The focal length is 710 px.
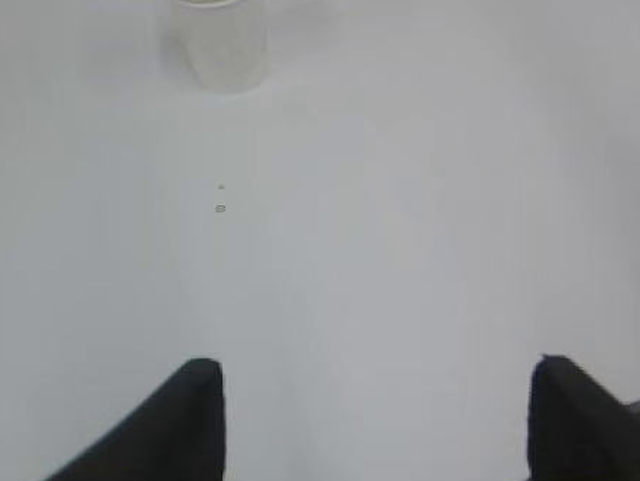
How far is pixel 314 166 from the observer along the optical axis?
462mm

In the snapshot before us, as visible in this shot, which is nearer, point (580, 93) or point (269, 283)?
point (269, 283)

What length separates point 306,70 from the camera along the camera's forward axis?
0.518m

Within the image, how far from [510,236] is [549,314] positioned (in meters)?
0.055

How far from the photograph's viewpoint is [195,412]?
0.104 metres

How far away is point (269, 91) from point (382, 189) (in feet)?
0.397

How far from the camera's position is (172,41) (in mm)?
545

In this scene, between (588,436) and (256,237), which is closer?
(588,436)

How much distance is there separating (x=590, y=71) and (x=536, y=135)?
0.251 feet

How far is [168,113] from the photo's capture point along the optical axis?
50.1cm

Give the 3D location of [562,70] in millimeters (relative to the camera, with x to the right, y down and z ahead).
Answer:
(174, -122, 499)

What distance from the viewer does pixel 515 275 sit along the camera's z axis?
0.404m

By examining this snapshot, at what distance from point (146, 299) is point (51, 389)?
66 millimetres

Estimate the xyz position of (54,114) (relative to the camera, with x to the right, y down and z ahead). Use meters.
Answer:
(-0.184, -0.087, 0.507)

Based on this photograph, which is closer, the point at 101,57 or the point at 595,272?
the point at 595,272

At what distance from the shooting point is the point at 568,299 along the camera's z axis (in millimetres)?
392

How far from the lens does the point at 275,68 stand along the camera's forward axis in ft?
1.707
